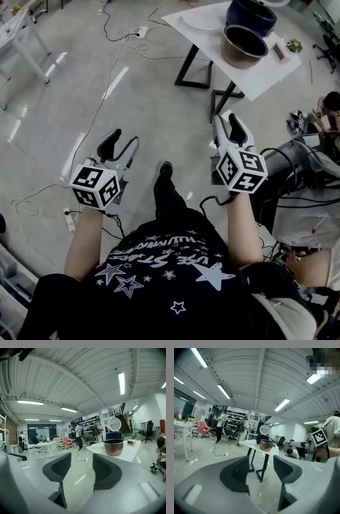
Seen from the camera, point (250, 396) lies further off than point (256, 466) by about 4.2 ft.
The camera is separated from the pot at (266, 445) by 2.2 ft.
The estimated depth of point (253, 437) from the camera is 14.8 ft.
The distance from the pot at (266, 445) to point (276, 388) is 7.3 ft.
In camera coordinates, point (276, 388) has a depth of 5.1 ft.
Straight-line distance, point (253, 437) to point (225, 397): 13.1 ft.
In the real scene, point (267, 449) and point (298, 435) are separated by 13.3 ft, point to point.
